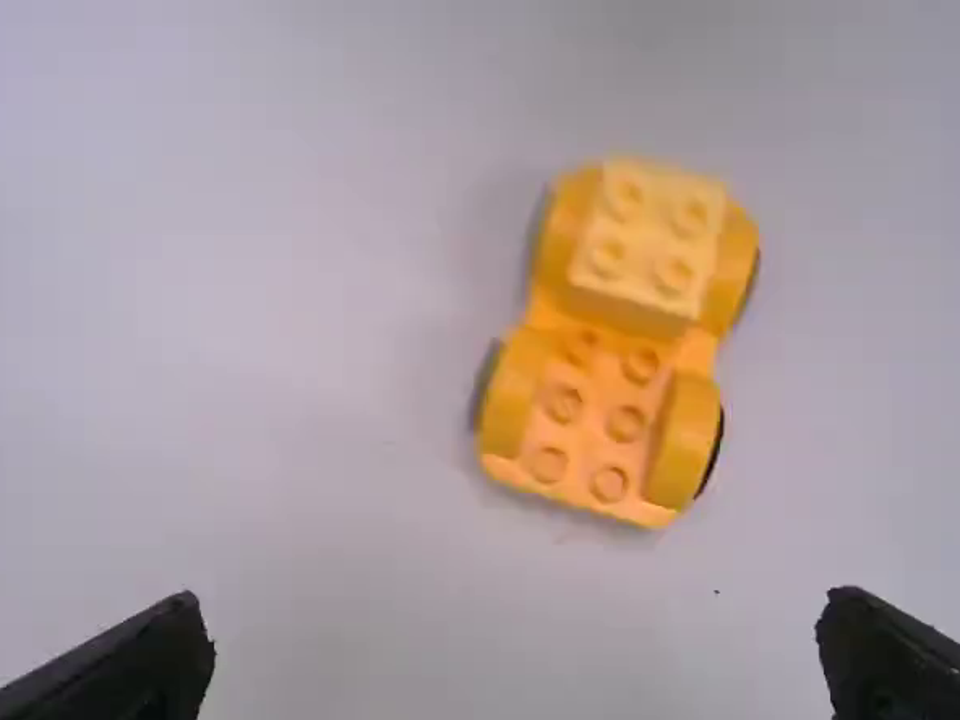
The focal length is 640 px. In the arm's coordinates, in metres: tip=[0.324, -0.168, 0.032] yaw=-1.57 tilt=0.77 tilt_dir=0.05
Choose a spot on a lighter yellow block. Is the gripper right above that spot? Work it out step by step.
Lighter yellow block: pixel (649, 242)
Spot straight below the gripper: (529, 615)
Offset right in the picture ≈ 0.031 m
Offset up in the picture ≈ 0.084 m
Picture right, in the arm's axes = (cos(yaw), sin(yaw)) = (cos(-1.57), sin(-1.57)) = (0.001, -1.000)
Picture up, in the arm's axes = (-sin(yaw), cos(yaw)) = (1.000, 0.001)
Move = offset right × picture right + offset up × picture up = 0.031 × (0.001, -1.000) + 0.084 × (1.000, 0.001) = (0.084, -0.031) m
Target = tip + move = (0.324, -0.168) + (0.084, -0.031) = (0.408, -0.199) m
Distance to move = √(0.084² + (-0.031)²) = 0.090 m
Lined up (within 0.02 m)? 0.090 ≥ 0.02, so no
